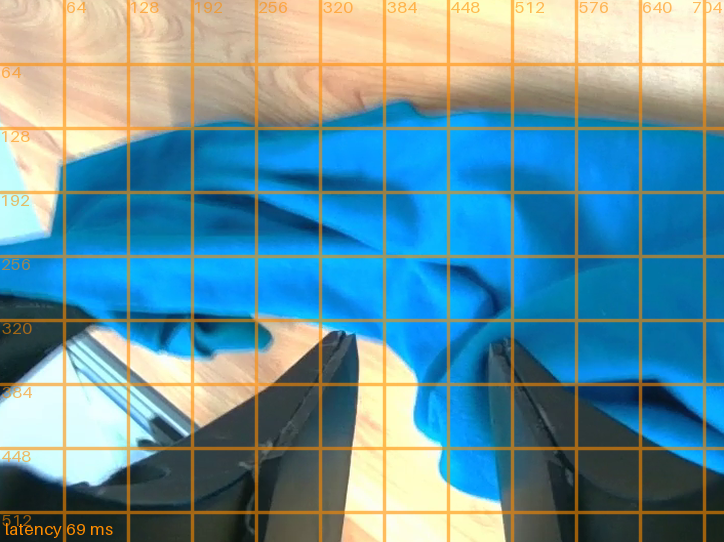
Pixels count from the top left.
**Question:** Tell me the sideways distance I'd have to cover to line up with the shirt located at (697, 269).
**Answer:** About 7 cm to the right, I think.

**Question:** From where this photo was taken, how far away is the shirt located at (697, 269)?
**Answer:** Its depth is about 17 cm.

